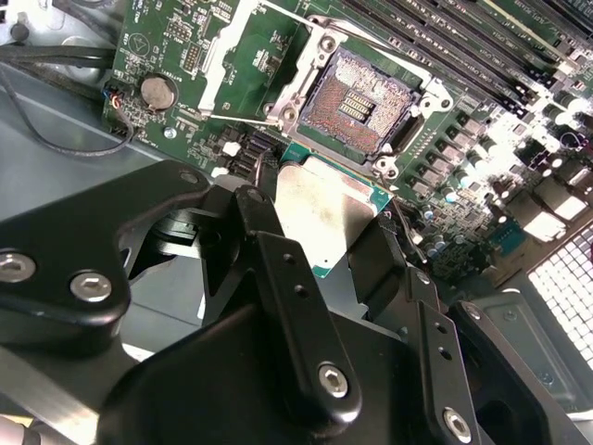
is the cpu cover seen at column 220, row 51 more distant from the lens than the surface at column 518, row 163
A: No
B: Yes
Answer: A: No
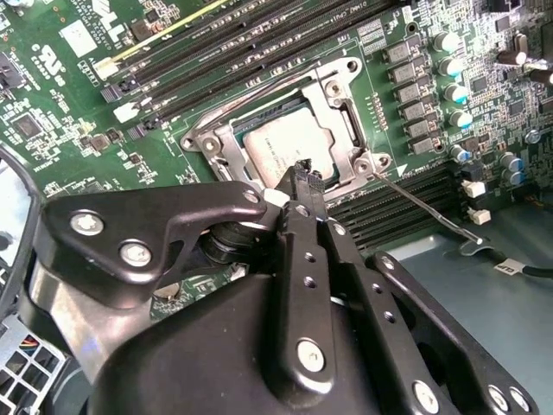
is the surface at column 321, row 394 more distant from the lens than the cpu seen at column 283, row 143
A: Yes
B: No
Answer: B: No
